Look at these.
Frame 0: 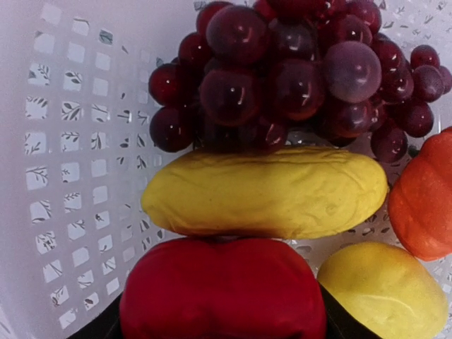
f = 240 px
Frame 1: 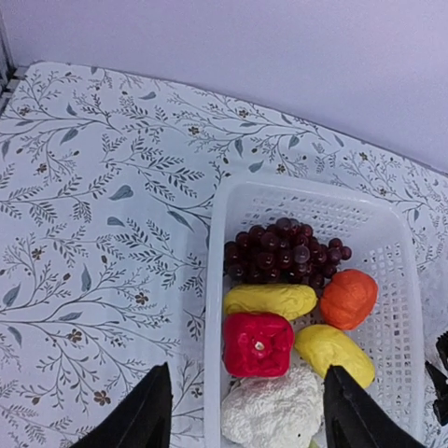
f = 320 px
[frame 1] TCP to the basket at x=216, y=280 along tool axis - 16.6 cm
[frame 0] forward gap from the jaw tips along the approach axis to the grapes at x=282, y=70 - 1.3 cm
